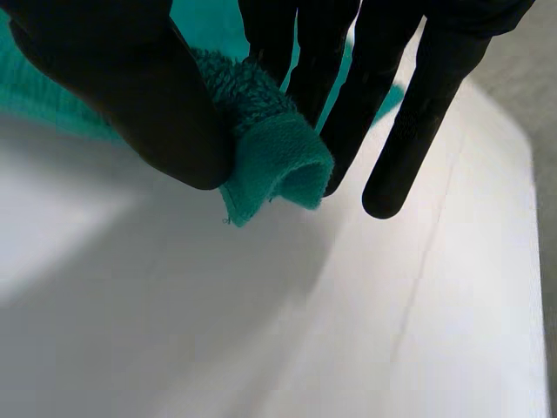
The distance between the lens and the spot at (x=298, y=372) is 17.0 cm.
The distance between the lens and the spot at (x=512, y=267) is 31.4 cm.
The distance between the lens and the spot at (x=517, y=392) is 24.9 cm.
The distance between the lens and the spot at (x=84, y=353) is 13.1 cm.
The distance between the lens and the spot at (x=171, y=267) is 15.9 cm.
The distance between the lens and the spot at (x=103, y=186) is 15.8 cm.
